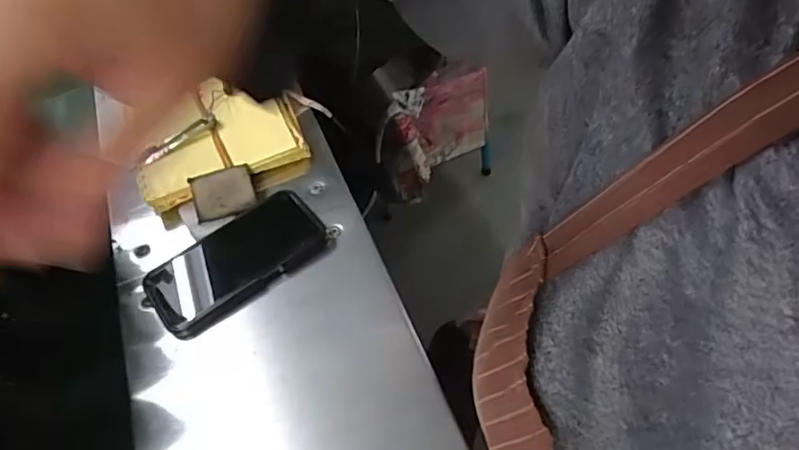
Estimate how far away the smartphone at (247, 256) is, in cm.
54.0
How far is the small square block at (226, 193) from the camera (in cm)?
57.5
